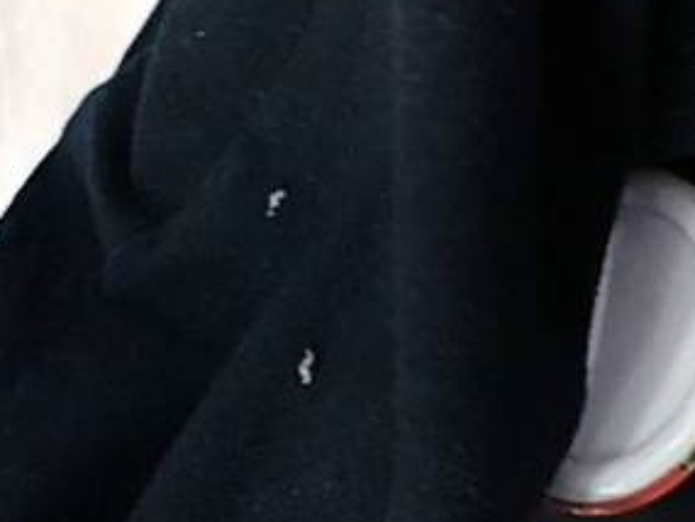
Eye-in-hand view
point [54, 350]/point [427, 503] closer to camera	Point [427, 503]
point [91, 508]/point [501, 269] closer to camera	Point [501, 269]
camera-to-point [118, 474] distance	13 centimeters
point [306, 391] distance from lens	11 centimeters
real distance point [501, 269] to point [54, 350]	9 centimeters
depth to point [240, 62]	13 centimeters
